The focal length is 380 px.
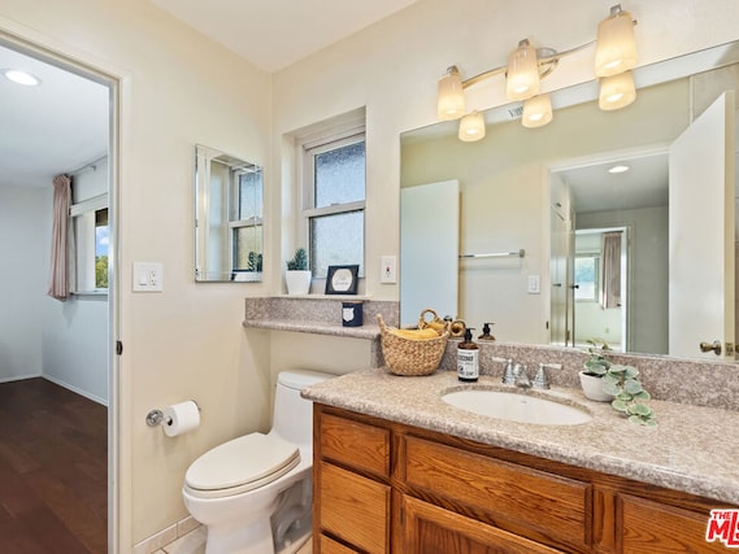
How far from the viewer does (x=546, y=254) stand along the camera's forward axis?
1.44 m

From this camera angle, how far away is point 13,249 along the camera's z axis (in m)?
4.42

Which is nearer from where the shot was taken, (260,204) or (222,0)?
(222,0)

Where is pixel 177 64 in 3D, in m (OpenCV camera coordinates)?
(-0.90, -0.99, 1.74)

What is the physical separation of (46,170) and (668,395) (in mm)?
5294

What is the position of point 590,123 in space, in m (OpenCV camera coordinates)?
(0.77, -0.53, 1.36)

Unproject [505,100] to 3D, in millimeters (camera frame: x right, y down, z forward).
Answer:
(518, -675, 1479)

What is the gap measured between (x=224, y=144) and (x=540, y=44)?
148 cm

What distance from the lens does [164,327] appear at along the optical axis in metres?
1.67

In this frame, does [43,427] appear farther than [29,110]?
Yes

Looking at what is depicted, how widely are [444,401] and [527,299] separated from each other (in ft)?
1.80

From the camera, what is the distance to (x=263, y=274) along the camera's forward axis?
84.0 inches

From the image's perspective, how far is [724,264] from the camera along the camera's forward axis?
1.15 metres

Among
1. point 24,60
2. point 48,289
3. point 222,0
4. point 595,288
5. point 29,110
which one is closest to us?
point 595,288

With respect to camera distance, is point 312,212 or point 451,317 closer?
point 451,317

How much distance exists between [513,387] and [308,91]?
176cm

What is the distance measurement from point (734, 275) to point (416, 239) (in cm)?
102

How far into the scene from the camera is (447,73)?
1574mm

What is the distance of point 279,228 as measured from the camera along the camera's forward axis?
2.15 metres

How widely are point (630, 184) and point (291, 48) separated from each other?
1.70m

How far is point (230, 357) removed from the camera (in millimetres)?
1961

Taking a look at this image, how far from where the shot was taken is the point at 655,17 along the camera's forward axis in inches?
48.6

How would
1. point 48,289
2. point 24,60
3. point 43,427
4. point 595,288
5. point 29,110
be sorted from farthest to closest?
point 48,289, point 43,427, point 29,110, point 24,60, point 595,288
